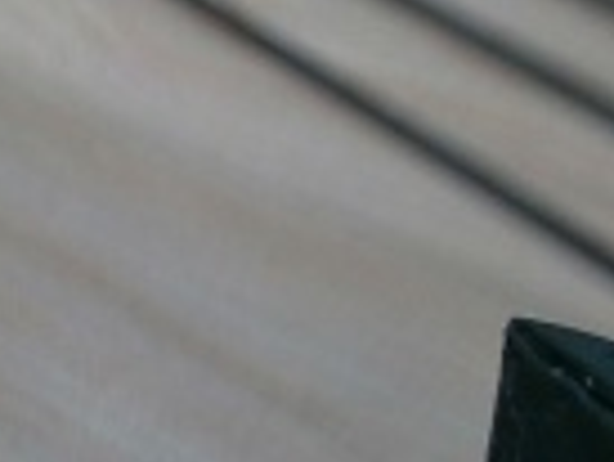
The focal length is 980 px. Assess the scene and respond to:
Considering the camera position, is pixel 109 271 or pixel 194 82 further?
pixel 194 82

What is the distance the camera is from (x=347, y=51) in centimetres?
20.5

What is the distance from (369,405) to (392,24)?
0.091 m

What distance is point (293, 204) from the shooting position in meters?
0.177

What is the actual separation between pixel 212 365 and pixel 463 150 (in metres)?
0.068

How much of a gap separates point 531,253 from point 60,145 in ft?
0.278

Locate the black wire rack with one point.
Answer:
(571, 51)

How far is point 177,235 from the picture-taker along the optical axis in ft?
0.551

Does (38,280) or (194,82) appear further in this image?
(194,82)

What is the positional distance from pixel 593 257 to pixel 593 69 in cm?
4.9

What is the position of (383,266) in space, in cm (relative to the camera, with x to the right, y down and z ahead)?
(1.2, 0.6, 17.2)

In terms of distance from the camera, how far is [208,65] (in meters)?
0.196

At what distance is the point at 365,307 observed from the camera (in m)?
0.166

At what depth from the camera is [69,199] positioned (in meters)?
0.169

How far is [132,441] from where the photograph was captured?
0.466ft

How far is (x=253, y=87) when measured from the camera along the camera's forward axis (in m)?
0.194

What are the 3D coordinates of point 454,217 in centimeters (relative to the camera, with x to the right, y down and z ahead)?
(2.5, -0.2, 18.2)
